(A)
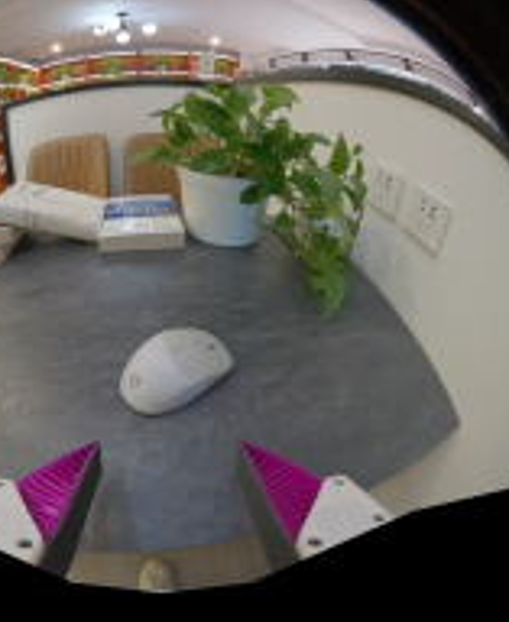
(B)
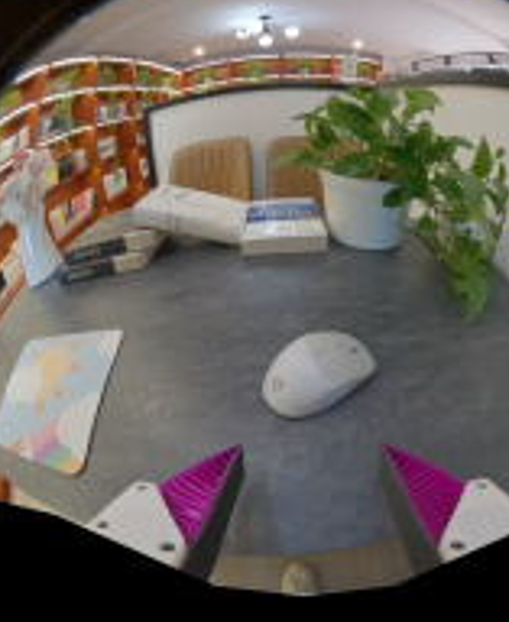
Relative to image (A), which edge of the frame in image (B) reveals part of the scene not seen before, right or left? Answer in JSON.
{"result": "left"}
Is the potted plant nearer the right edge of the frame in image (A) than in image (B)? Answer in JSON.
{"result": "no"}
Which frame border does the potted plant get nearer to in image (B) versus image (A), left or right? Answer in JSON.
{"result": "right"}
